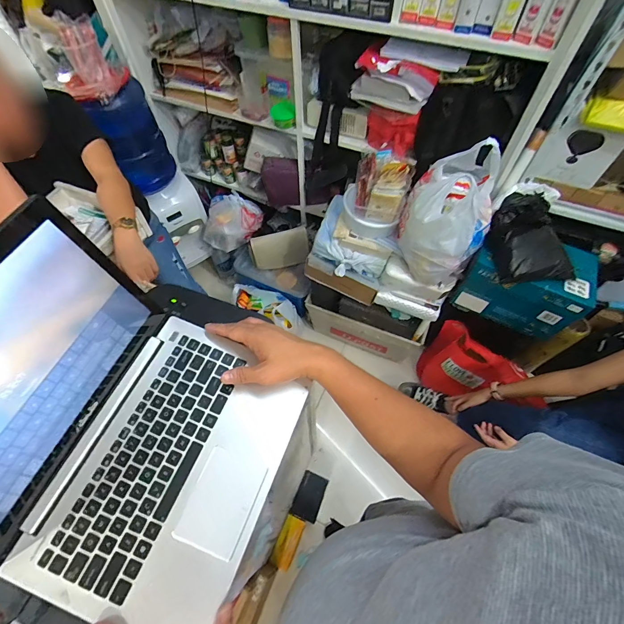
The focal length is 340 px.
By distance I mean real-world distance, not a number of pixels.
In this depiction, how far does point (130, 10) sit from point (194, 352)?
1.340m

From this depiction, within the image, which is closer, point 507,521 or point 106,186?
point 507,521

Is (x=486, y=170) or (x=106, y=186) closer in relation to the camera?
(x=106, y=186)

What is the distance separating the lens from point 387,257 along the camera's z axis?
1158 mm

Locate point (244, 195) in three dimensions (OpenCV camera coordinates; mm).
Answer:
(-308, -535, 1555)

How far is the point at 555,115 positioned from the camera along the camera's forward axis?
2.971 ft

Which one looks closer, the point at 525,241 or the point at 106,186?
the point at 106,186

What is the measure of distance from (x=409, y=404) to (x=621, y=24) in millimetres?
970

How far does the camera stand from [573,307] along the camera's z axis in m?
0.998

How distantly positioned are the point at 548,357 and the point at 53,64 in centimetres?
206.5

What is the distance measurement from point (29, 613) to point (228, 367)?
32.9 centimetres

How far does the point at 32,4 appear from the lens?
1079 millimetres

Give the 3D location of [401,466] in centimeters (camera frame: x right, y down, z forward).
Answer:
(11.3, 19.4, 42.7)

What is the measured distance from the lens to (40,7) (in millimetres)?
1081

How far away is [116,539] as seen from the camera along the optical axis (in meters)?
0.385

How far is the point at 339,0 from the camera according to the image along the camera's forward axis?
0.857 meters

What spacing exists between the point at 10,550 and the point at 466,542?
0.471 meters

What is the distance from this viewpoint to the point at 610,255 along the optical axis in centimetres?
113.7

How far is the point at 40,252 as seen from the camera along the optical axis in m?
0.350

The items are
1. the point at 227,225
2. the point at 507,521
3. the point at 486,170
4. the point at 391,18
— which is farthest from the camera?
the point at 227,225

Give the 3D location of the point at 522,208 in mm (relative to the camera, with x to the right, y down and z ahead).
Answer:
(603, -297, 970)

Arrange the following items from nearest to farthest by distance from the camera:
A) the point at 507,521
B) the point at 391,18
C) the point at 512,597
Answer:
the point at 512,597, the point at 507,521, the point at 391,18

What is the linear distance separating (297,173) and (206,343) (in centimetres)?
107.8
